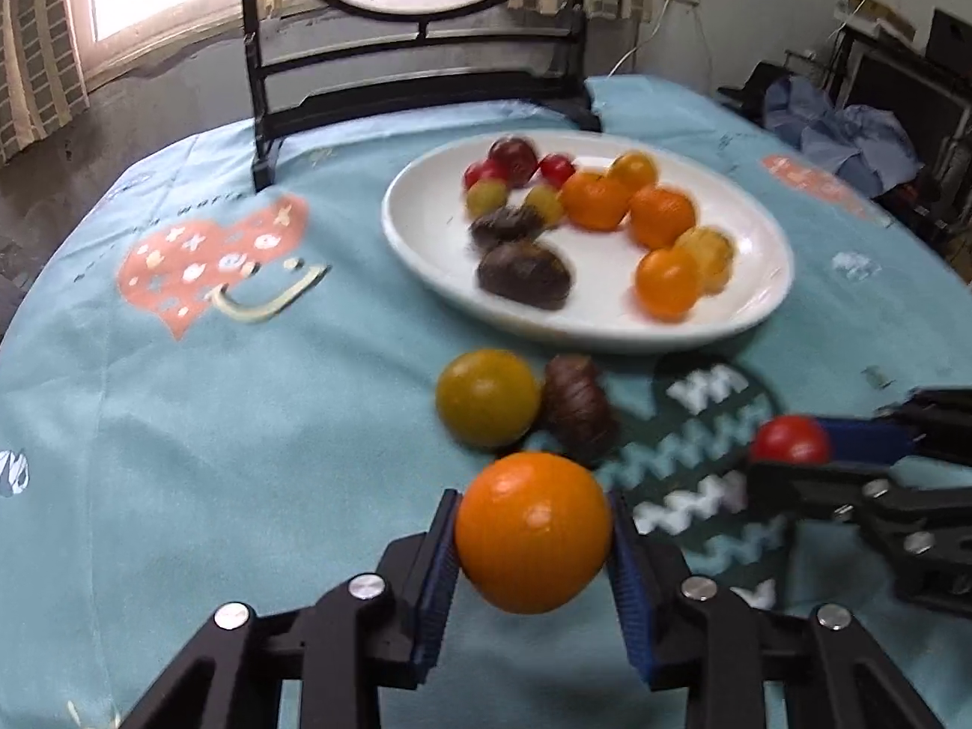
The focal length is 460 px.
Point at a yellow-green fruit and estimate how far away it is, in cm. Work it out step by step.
Position in the image: (487, 397)
Opposite edges: (451, 436), (527, 360)
Span in the image = sqrt((527 - 451)^2 + (436 - 360)^2) = 107 px
Physical span: about 4.1 cm
Depth = focal length * physical span / span in the image = 460 * 4.1 / 107 = 17.6 cm
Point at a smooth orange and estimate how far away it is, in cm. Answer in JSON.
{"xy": [533, 532], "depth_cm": 9.2}
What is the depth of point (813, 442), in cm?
13.8
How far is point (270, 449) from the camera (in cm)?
17.2
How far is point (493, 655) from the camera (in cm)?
13.1
